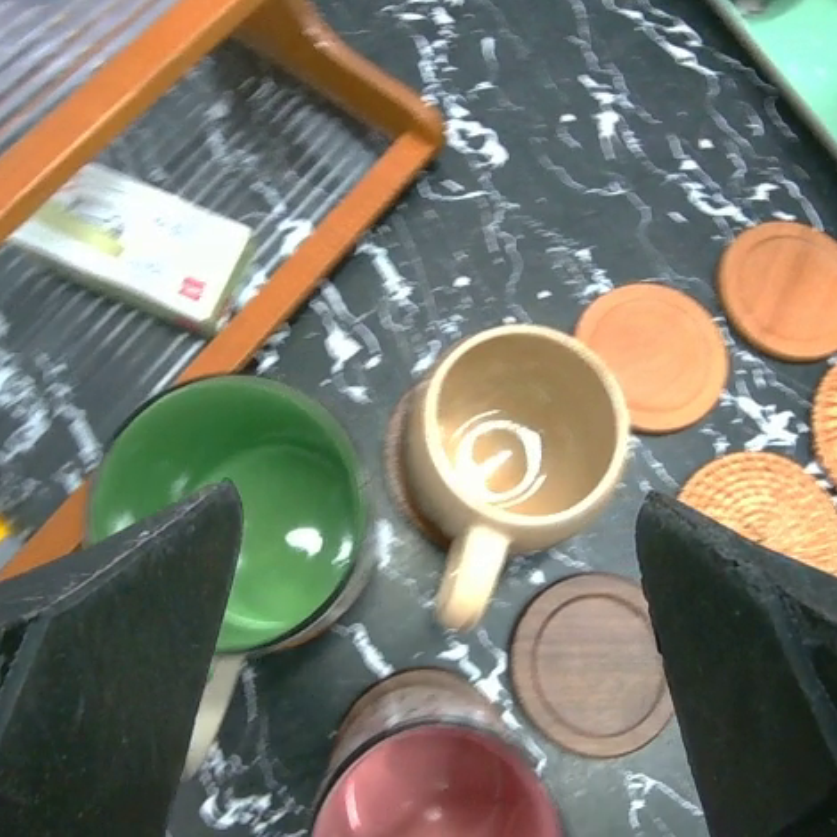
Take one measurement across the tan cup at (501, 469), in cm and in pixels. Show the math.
Real size ≈ 8.5 cm
Endpoints: (424, 383), (563, 538)
Size in the image = √((563 − 424)² + (538 − 383)²) = 208 px
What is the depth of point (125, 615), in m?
0.097
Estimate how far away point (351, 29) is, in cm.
45.4
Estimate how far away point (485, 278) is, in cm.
41.2
